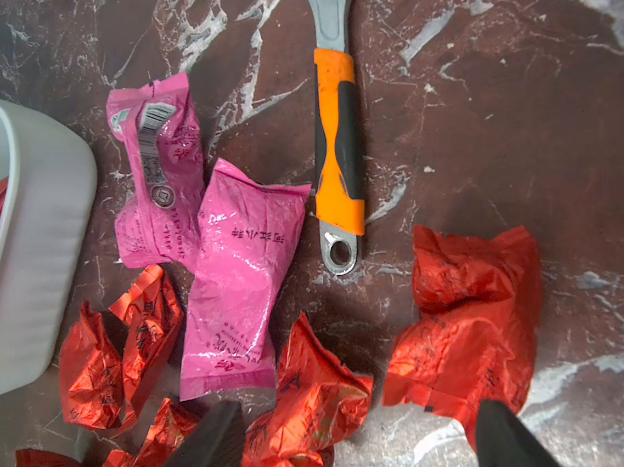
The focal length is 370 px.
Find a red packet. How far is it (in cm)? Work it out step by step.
Location: (462, 358)
Endpoints: (418, 322), (536, 344)
Span in pixels = √((536 − 418)² + (344 − 322)²) = 120 px
Actual span ≈ 4.6 cm
Depth = focal length × actual span ÷ span in pixels = 370 × 4.6 ÷ 120 = 14.2 cm
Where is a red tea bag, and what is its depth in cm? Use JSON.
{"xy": [89, 360], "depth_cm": 27.0}
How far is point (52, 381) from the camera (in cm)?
34.2
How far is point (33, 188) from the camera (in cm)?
26.8
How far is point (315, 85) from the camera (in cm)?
22.7
